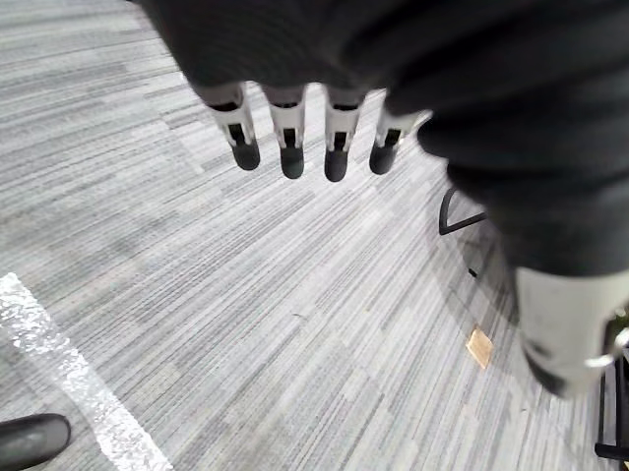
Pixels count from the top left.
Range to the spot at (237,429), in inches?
The camera is 19.2 inches from the spot at (237,429).
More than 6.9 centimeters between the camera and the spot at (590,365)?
Yes.
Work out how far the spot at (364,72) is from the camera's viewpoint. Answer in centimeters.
It's 6.3 centimeters away.
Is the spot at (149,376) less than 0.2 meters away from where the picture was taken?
No.
